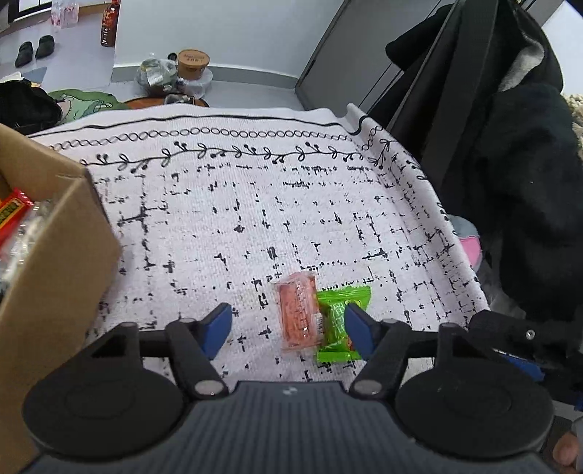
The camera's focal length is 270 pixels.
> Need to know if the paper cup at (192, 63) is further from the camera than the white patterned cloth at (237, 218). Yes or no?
yes
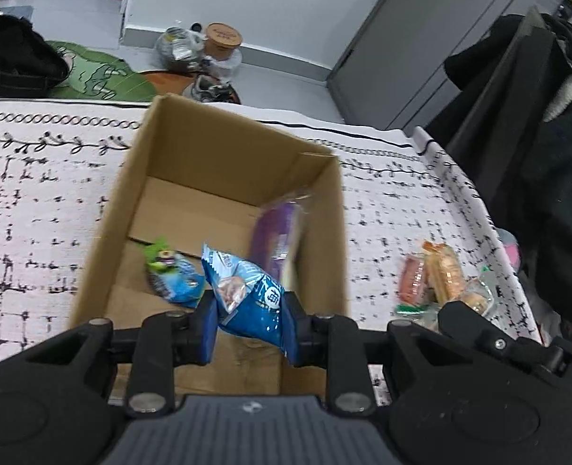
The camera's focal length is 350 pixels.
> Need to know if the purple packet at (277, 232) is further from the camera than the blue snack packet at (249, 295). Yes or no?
yes
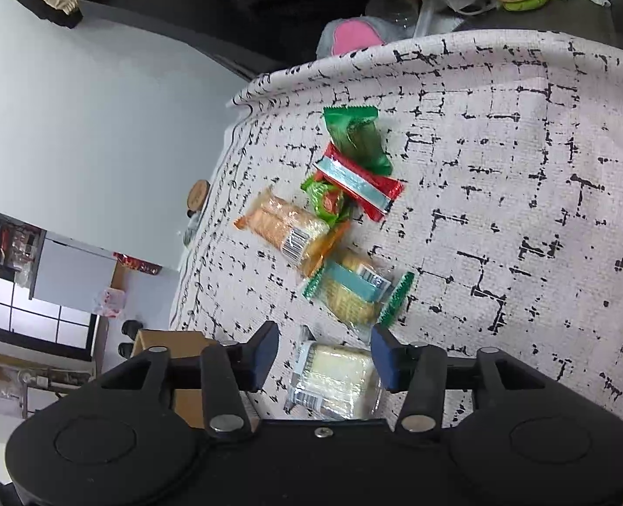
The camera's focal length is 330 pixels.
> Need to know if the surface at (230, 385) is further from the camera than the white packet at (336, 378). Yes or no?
no
